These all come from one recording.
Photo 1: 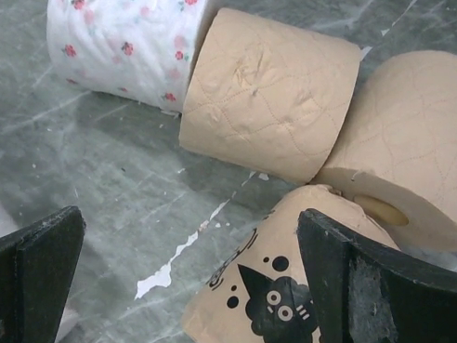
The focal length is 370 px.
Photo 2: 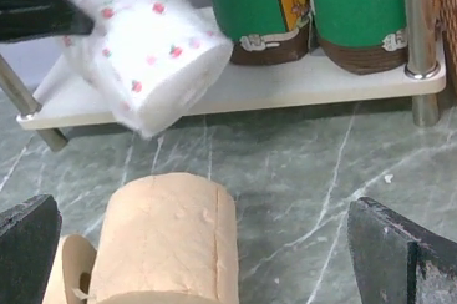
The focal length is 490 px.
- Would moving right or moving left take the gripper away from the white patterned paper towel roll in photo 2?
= right
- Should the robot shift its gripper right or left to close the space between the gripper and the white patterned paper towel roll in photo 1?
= left
